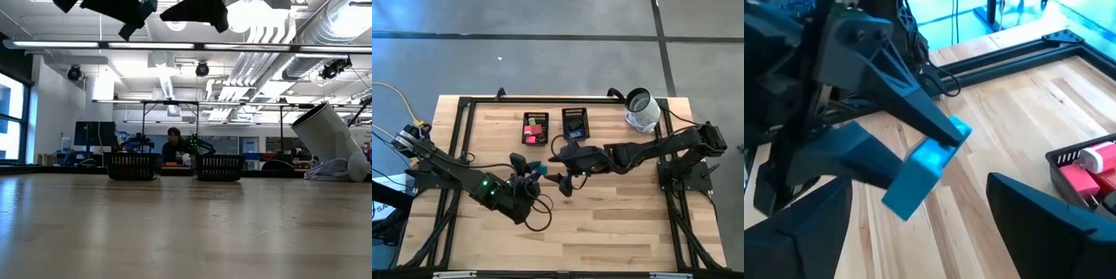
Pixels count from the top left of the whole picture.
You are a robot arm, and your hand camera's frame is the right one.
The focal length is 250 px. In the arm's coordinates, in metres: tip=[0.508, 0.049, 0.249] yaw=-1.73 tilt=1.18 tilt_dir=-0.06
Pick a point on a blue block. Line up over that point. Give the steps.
Blue block: at (924, 167)
Going straight down, the gripper lands at: (925, 184)
Gap right in the picture ≈ 0.001 m
Gap up in the picture ≈ 0.004 m
Picture right, in the arm's axes = (cos(yaw), sin(yaw)) = (cos(-1.73), sin(-1.73)) = (-0.159, -0.987)
Picture up, in the arm's axes = (-sin(yaw), cos(yaw)) = (0.987, -0.159)
Move = gap right × picture right + gap up × picture up = 0.001 × (-0.159, -0.987) + 0.004 × (0.987, -0.159) = (0.004, -0.002) m
New position = tip + move = (0.508, 0.049) + (0.004, -0.002) = (0.512, 0.047) m
Distance to move = √(0.004² + (-0.002)²) = 0.004 m
Lined up to begin with (within 0.02 m)? 0.004 < 0.02, so yes
